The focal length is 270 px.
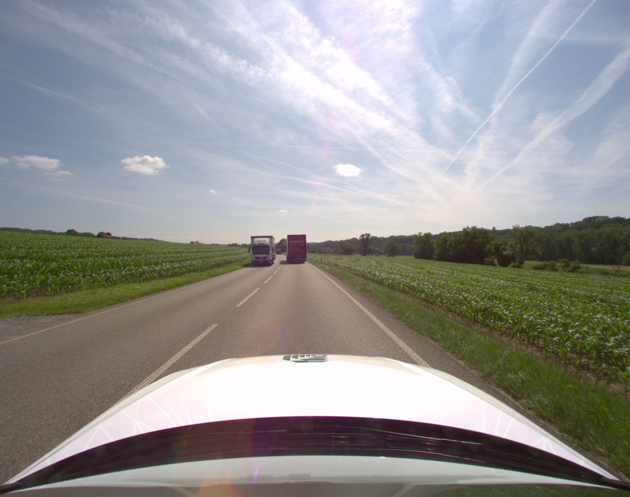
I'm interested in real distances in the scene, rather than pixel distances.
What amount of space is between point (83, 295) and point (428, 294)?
14245 mm

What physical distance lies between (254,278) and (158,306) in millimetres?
8898

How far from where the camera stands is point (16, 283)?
9.11m

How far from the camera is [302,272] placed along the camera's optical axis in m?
20.7

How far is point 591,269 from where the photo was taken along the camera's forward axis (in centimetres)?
6180

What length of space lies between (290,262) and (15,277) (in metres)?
27.7

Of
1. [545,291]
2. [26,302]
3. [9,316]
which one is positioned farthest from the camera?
[545,291]

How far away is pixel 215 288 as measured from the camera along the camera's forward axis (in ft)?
39.2

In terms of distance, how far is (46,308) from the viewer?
7.45 m

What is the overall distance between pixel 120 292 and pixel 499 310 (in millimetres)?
13624

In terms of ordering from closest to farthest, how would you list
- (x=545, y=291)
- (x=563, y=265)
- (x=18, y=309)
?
(x=18, y=309) → (x=545, y=291) → (x=563, y=265)

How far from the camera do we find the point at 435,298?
36.9 ft

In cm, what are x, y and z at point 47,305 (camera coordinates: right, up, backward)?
(-783, -166, -754)

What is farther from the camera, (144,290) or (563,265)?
(563,265)

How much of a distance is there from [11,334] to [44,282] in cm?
647

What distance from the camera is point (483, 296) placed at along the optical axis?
38.2 ft

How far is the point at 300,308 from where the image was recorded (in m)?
7.47

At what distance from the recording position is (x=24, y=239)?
103 feet

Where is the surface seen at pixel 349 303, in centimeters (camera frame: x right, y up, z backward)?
(98, -160, -810)

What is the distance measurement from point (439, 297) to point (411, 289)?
3.02 metres

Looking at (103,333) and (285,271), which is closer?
(103,333)

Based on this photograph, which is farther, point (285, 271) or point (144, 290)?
point (285, 271)

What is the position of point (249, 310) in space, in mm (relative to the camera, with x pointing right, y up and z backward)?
(-1767, -1629, -7126)
